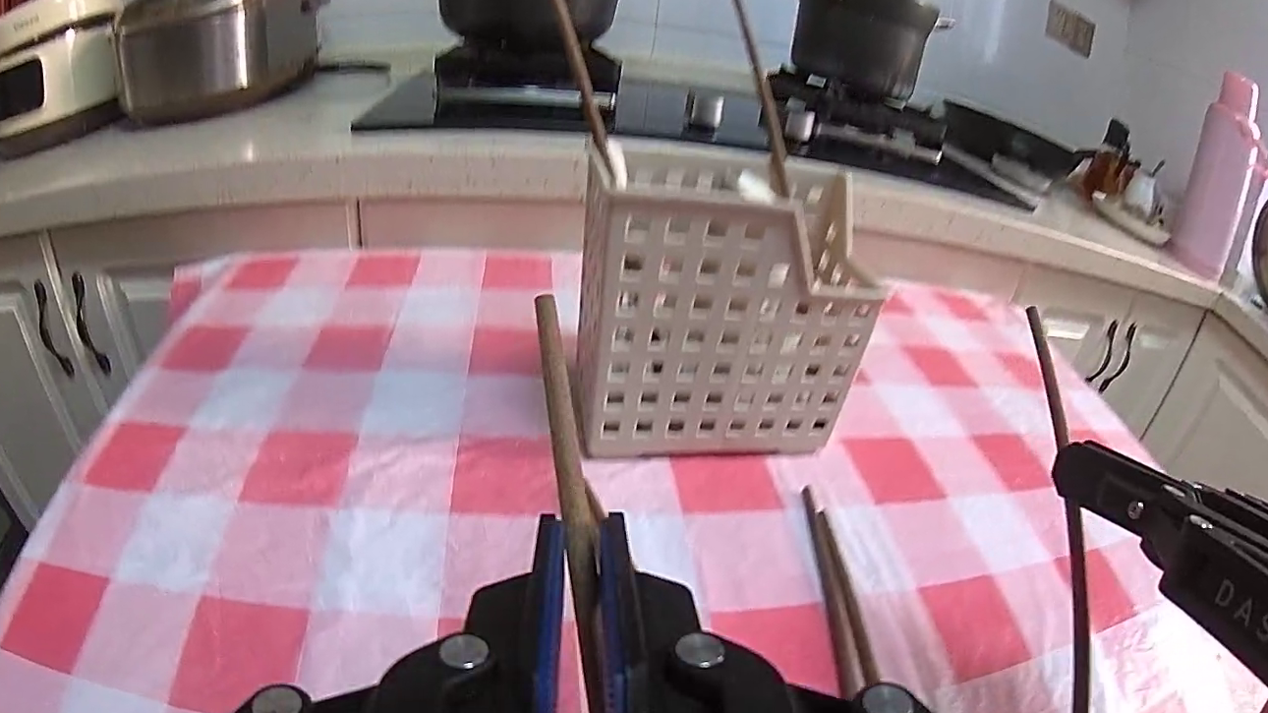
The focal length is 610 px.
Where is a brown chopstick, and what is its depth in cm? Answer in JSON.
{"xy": [582, 562], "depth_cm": 11.9}
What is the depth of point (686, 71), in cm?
93.7
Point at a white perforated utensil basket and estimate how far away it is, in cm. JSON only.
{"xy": [729, 318], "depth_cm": 27.2}
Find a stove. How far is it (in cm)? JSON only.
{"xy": [467, 90], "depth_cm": 62.0}
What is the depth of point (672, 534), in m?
0.280
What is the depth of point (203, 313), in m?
0.412
